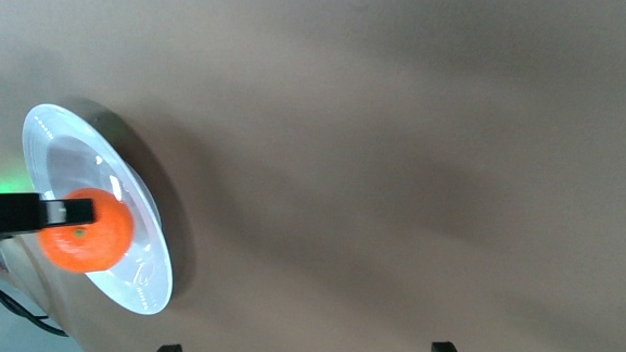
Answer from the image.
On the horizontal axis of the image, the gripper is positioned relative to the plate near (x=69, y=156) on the right.
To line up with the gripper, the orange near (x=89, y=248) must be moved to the right in this image.
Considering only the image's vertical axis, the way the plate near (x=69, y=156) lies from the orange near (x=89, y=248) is up.
